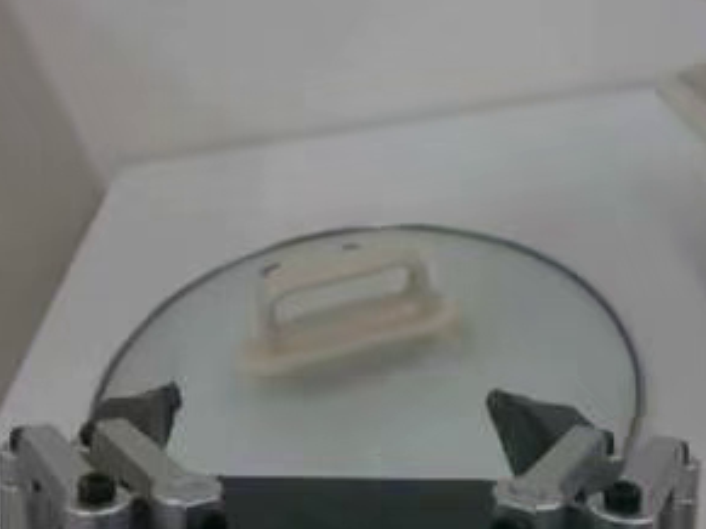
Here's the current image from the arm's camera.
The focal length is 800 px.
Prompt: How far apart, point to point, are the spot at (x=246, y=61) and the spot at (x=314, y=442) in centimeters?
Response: 37.6cm

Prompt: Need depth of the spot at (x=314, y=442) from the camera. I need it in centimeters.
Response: 39.3cm

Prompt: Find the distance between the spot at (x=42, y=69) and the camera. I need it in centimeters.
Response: 65.1cm

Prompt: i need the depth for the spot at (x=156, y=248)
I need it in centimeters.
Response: 56.7cm

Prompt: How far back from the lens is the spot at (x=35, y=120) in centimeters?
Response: 67.4cm

